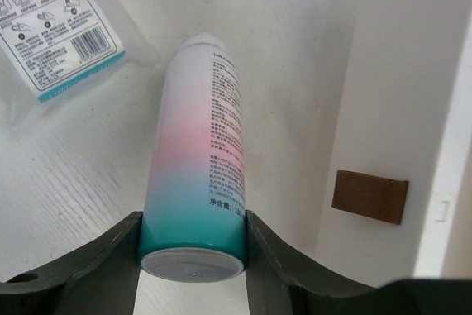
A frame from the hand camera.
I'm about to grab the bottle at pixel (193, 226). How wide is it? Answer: Approximately 4 cm.
